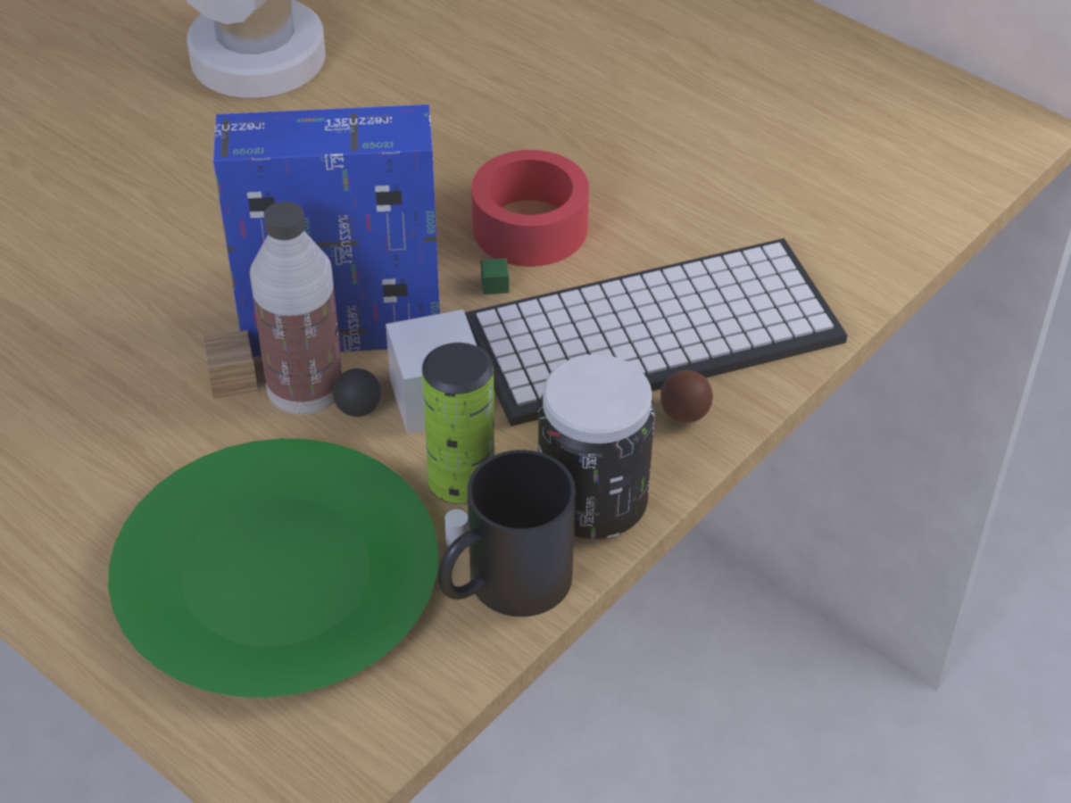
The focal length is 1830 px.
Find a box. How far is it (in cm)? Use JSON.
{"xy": [344, 205], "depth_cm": 143.1}
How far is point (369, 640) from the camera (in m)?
1.329
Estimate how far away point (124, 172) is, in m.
1.709
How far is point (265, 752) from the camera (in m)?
1.279
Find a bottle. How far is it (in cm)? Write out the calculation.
Pixel: (295, 314)
Edges: (255, 313), (334, 302)
Span in the image = sqrt((334 - 255)^2 + (313 - 302)^2) = 80 px
True span ≈ 6.2 cm
Depth = focal length * true span / span in the image = 1830 * 6.2 / 80 = 141.8 cm
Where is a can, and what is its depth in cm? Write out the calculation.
Pixel: (457, 417)
Edges: (425, 424), (493, 422)
Span in the image = sqrt((493 - 425)^2 + (424 - 422)^2) = 68 px
True span ≈ 5.2 cm
Depth = focal length * true span / span in the image = 1830 * 5.2 / 68 = 139.9 cm
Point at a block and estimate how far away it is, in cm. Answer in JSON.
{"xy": [494, 277], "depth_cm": 158.2}
